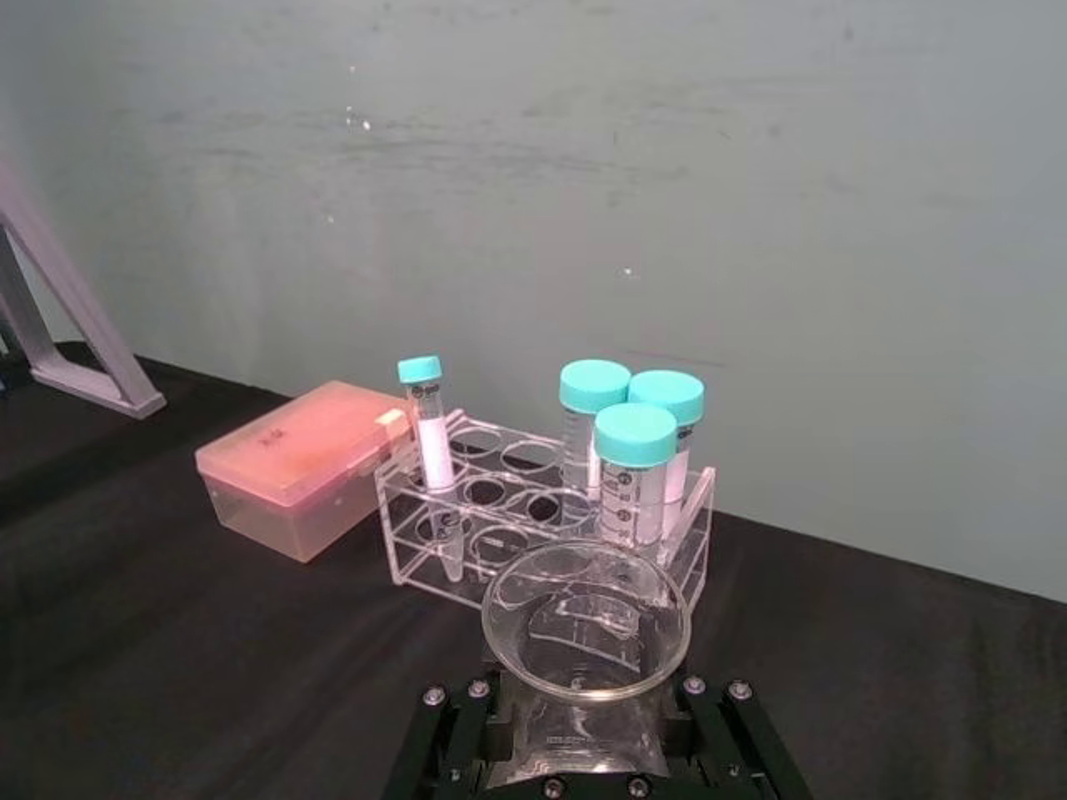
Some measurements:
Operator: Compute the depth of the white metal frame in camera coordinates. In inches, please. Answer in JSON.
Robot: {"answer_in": 21.1}
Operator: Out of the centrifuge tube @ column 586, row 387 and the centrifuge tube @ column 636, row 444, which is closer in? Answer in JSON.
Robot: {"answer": "centrifuge tube @ column 636, row 444"}
